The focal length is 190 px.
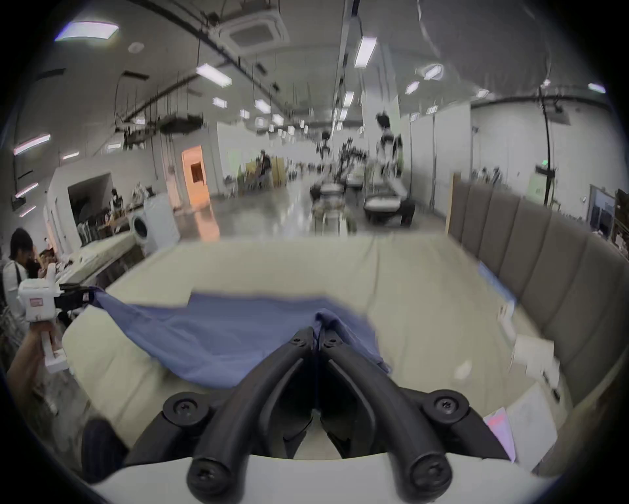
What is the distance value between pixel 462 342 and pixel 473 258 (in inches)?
20.54

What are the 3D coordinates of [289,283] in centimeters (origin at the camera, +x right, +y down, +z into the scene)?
(-8.8, 11.1, 65.7)

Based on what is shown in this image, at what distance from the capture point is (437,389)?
0.854 feet

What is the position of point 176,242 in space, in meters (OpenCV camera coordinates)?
(-2.198, -0.150, 2.456)

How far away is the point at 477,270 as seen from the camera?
1.921 feet

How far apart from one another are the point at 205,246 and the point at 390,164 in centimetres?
216.4

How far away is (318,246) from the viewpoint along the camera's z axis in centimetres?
90.7

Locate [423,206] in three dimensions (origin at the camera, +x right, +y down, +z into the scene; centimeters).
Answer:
(203.7, -86.0, 303.6)

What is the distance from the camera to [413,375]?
30.6 centimetres

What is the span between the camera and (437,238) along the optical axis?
0.902 metres

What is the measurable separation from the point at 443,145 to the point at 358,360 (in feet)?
10.630

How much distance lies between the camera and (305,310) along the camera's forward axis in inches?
20.29

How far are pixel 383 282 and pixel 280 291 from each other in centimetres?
35.5

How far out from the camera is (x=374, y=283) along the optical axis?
619mm

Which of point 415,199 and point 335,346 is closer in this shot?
point 335,346

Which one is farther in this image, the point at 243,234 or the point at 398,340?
the point at 243,234

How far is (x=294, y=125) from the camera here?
16.751ft

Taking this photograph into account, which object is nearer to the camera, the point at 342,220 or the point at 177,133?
the point at 342,220

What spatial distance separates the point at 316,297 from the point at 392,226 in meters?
2.089

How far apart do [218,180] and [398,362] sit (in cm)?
668.4

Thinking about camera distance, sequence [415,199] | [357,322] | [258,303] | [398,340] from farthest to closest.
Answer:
1. [415,199]
2. [258,303]
3. [357,322]
4. [398,340]

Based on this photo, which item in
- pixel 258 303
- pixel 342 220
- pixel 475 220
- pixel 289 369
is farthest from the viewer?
pixel 342 220

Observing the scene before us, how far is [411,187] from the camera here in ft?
11.332
